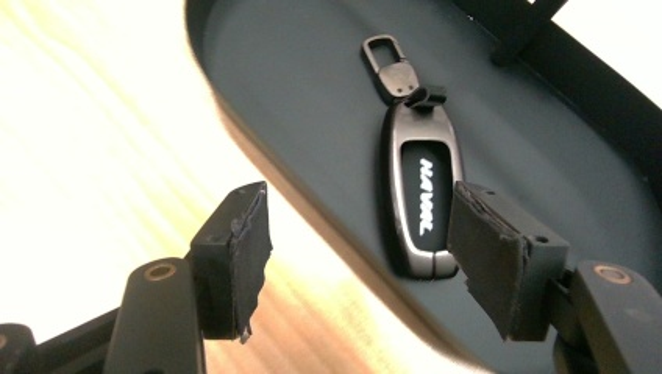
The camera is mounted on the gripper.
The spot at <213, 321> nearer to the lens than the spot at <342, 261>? yes
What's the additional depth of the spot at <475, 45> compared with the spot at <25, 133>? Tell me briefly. Around 3cm, I think.
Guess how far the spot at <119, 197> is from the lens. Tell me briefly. The spot at <119, 197> sits about 17cm away.
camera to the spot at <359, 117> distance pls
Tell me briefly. Roughly 19cm.
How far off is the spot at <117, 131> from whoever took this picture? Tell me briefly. The depth is 18cm.
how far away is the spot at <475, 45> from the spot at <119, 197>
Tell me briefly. My estimate is 22cm.
